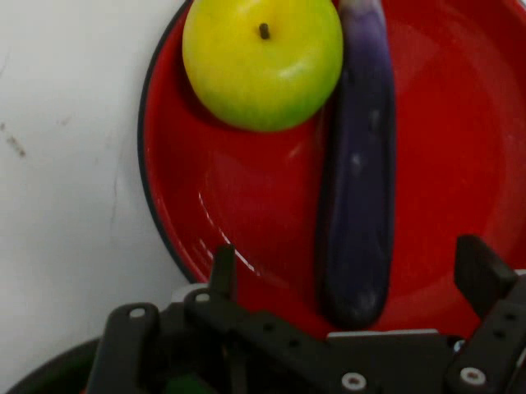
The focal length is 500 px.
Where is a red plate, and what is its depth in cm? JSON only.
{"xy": [461, 122], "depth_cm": 29.0}
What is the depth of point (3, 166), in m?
0.28
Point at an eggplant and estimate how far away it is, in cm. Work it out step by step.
Position in the image: (362, 180)
Edges: (324, 163), (396, 166)
Span in the image = √((396 − 324)² + (166 − 163)²) = 72 px
Physical span ≈ 3.5 cm
Distance = focal length × physical span / span in the image = 500 × 3.5 / 72 = 24.3 cm
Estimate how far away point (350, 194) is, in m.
0.24
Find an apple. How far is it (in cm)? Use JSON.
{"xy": [264, 62], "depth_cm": 23.1}
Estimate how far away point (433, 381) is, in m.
0.10
